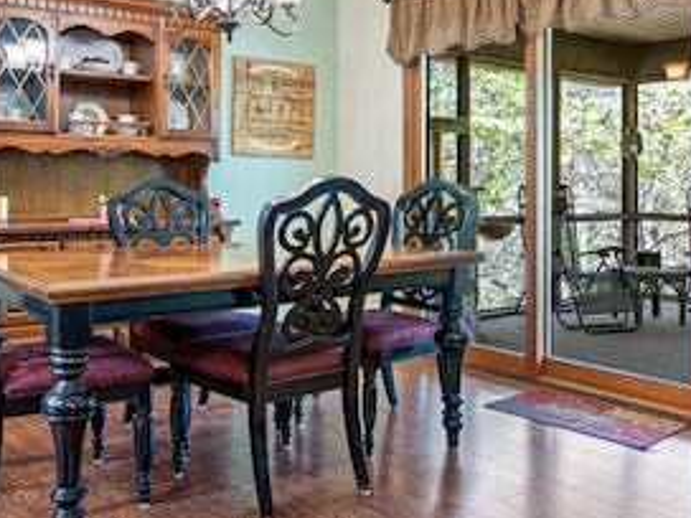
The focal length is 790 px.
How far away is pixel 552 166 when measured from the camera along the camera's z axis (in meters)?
4.24

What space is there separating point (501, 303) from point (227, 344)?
8.19 ft

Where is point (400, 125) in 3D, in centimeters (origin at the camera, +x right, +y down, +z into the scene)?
(33, -83, 482)

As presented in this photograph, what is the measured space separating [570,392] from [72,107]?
2895 mm

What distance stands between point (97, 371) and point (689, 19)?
10.5 feet

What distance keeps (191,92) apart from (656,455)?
9.38 feet

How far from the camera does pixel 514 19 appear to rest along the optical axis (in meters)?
4.01

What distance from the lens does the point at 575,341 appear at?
184 inches

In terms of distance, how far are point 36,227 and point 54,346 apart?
5.53 ft

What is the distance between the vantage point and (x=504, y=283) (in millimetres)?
4728

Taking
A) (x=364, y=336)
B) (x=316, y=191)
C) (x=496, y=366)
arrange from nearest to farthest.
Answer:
(x=316, y=191), (x=364, y=336), (x=496, y=366)

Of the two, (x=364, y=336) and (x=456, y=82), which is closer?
(x=364, y=336)

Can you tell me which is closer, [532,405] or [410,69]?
[532,405]

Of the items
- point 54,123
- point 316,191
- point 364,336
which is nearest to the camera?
point 316,191

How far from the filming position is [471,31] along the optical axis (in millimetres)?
4221

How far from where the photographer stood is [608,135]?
4.61 meters

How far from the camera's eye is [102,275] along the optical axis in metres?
2.26

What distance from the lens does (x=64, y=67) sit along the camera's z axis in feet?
12.6

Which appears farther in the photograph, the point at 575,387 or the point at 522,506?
the point at 575,387

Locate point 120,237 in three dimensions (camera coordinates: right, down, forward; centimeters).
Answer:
(-96, -10, 331)

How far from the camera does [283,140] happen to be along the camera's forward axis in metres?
4.99

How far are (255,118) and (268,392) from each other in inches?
108

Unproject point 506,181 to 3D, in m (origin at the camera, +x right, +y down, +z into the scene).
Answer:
(0.91, -0.45, 4.48)
